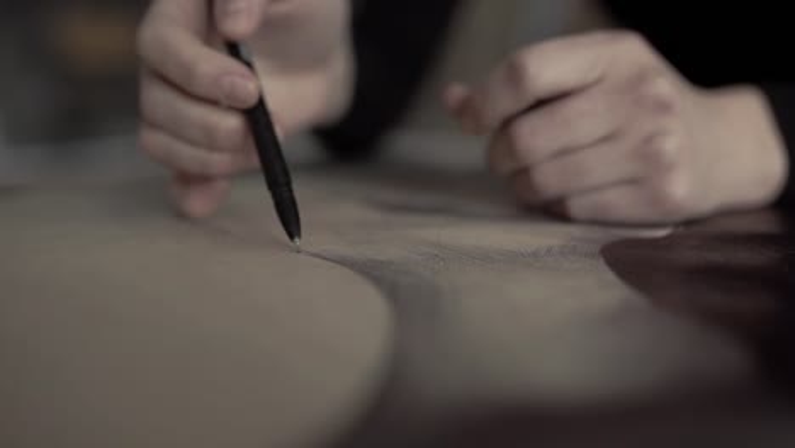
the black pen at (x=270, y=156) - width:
1.0cm
